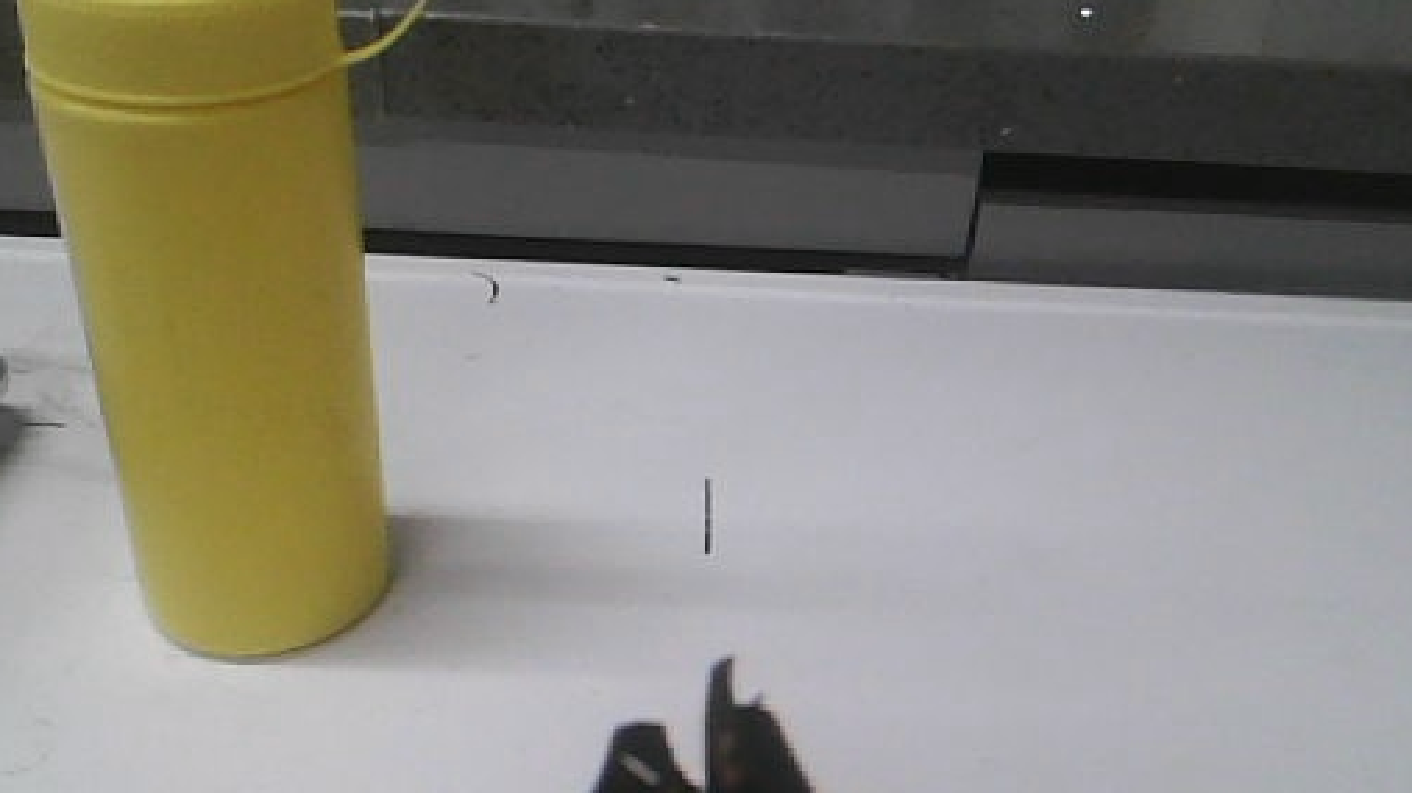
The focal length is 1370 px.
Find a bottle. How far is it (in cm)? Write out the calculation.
Pixel: (176, 20)
Edges: (70, 253), (357, 211)
Size in the image = √((357 - 70)² + (253 - 211)²) = 290 px
Physical size ≈ 5.8 cm
Depth = focal length × physical size / size in the image = 1370 × 5.8 / 290 = 27.4 cm
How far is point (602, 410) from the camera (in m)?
0.454
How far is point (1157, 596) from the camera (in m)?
0.383
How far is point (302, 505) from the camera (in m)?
0.322
